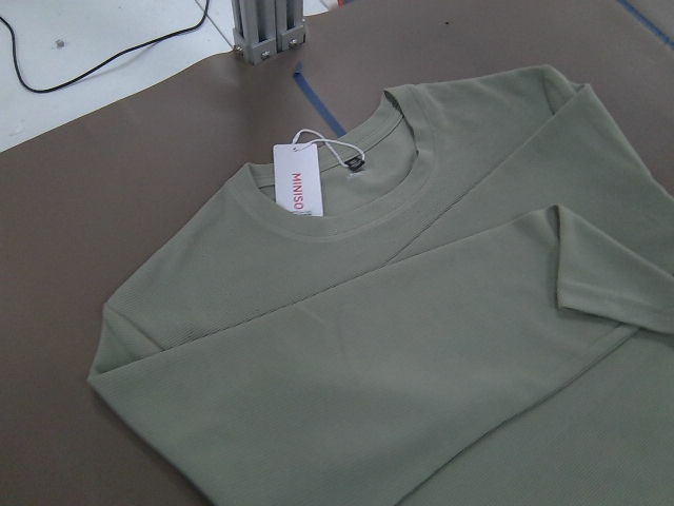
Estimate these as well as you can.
* **depth reading for the tag at (296, 160):** 0.45 m
* **estimated width of the tag at (296, 160):** 0.04 m
